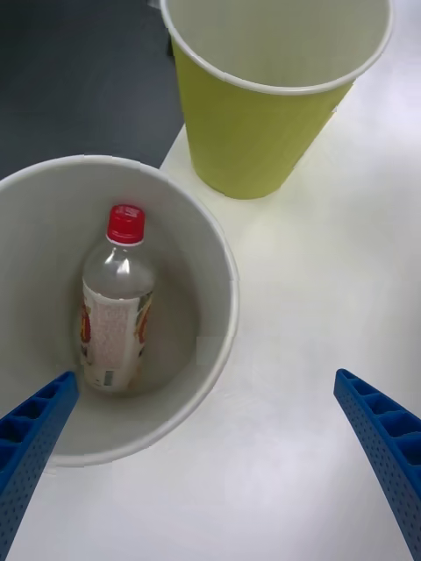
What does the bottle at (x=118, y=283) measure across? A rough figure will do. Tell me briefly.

0.06 m, roughly.

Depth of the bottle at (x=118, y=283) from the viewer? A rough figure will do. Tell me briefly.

About 0.31 m from the camera.

